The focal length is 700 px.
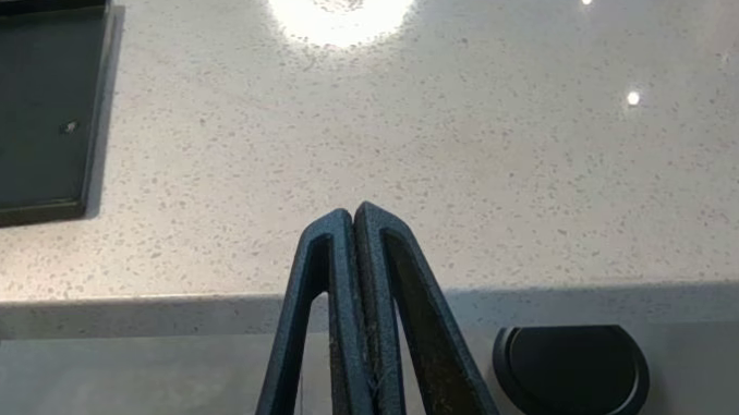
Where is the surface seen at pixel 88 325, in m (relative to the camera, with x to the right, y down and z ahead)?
(-0.157, 0.066, 0.373)

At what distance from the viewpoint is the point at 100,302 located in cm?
36.6

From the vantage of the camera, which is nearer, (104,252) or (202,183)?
(104,252)

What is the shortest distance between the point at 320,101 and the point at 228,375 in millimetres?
887

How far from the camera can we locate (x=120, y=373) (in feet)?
4.099

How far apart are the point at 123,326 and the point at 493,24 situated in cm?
36.0

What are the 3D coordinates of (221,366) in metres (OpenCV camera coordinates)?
(-0.278, 0.300, 1.267)

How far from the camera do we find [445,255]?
1.302ft

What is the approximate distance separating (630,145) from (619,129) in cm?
1.6

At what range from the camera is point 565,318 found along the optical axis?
1.294 feet

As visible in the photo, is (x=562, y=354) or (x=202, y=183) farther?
(x=562, y=354)

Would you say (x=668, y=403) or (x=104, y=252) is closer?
(x=104, y=252)

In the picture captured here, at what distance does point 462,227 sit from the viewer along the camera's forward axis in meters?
0.413

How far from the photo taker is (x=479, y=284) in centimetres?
38.3

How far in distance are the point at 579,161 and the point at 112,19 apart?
0.371 metres

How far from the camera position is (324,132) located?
46.8 centimetres

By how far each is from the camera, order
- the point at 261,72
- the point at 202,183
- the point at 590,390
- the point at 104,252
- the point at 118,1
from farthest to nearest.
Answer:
1. the point at 590,390
2. the point at 118,1
3. the point at 261,72
4. the point at 202,183
5. the point at 104,252

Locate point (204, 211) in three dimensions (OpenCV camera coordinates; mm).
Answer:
(-101, 4, 416)

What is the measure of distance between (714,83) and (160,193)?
38.4 cm

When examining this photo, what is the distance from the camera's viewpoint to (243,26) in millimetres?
556

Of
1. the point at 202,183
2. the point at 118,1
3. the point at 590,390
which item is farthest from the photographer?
the point at 590,390

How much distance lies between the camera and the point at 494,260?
0.395 m

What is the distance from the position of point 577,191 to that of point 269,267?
19.1 cm
